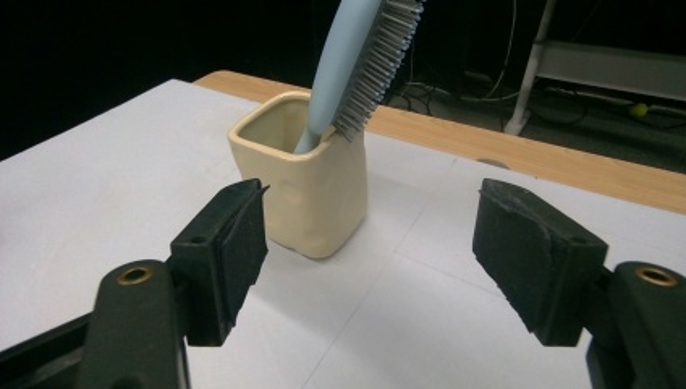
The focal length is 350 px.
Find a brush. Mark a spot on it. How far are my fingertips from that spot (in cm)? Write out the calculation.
Where the fingertips would meet: at (370, 214), depth: about 11.2 cm
Brush: at (374, 23), depth: about 18.0 cm
Forward = object depth - fingertip depth = 18.0 - 11.2 = 6.8 cm
Right of the fingertips: about 0.8 cm
Down from the fingertips: about -9.4 cm
Distance = sqrt(forward^2 + right^2 + down^2) = sqrt(6.8^2 + 0.8^2 + (-9.4)^2) = 11.6 cm
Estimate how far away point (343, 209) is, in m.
0.271
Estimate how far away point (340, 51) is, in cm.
18.8
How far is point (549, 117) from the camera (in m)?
1.675
